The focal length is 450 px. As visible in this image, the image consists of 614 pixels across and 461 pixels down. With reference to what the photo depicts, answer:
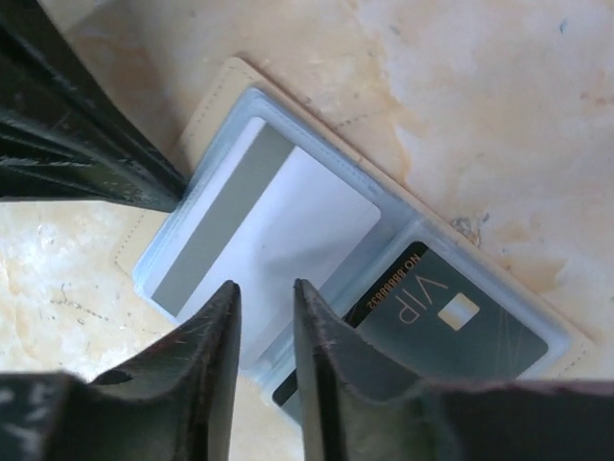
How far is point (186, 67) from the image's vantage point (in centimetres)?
16.4

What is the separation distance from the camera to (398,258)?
6.07 inches

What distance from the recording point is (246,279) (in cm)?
16.9

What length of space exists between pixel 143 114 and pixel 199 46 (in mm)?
35

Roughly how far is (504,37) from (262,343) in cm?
13.3

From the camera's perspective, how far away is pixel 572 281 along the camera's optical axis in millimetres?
151

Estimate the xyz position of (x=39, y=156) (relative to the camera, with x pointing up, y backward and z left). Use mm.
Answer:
(23, -134, 83)

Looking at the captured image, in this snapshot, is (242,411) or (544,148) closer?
(544,148)

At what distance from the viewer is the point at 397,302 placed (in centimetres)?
15.5

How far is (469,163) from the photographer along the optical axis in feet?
0.491

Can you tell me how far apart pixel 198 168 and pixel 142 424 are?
0.131 metres

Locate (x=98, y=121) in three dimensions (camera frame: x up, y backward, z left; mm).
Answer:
(33, -134, 64)

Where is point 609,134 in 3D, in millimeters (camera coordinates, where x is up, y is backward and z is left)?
(29, -139, -90)

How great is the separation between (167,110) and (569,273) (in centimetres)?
15.2

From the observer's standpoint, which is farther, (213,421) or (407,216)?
(407,216)

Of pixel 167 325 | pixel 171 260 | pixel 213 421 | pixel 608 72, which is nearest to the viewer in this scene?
pixel 213 421

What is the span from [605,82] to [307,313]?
0.110m

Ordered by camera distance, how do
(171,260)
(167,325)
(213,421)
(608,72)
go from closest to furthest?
(213,421) < (608,72) < (171,260) < (167,325)

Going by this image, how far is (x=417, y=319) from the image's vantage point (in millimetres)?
154

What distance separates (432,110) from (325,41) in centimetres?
4.2

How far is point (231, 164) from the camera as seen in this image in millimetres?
158

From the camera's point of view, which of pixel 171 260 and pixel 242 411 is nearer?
pixel 171 260

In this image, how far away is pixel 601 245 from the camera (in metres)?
0.147
